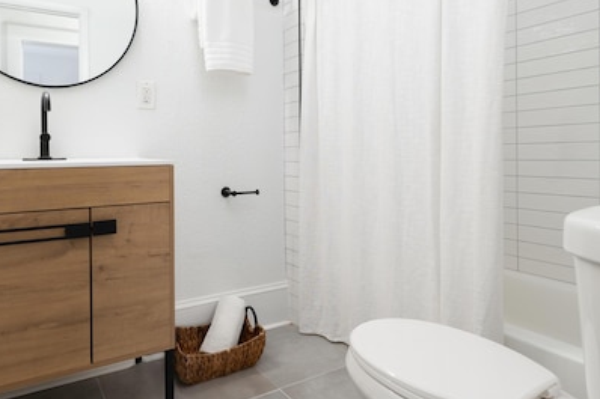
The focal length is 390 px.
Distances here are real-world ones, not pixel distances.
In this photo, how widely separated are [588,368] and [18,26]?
1.83m

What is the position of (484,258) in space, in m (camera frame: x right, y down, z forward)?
(0.55, 0.17, 1.37)

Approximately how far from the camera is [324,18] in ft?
5.98

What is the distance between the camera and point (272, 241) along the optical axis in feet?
6.85

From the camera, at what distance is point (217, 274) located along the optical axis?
1.89 meters

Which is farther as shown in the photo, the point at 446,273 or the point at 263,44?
the point at 263,44

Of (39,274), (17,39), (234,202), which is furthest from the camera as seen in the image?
(234,202)

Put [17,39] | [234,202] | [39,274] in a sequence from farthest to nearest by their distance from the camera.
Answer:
[234,202] > [17,39] > [39,274]

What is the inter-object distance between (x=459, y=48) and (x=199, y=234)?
1.27 m

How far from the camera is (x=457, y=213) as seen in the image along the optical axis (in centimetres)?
143

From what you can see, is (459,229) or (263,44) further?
(263,44)

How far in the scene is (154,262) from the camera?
4.12 ft

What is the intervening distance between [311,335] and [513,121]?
148 cm

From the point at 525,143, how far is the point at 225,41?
1.56 meters

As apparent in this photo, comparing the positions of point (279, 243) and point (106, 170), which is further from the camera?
point (279, 243)

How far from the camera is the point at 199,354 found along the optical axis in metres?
1.56

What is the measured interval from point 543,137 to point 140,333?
6.57ft

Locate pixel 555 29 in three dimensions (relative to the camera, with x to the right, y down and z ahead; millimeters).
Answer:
(1164, -809, 2005)

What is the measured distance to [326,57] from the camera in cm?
182

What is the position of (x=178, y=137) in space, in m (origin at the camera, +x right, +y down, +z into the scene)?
(-0.56, -0.28, 1.70)

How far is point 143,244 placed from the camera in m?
1.23

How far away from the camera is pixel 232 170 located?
1893mm

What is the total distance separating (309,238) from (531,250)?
1.07 m
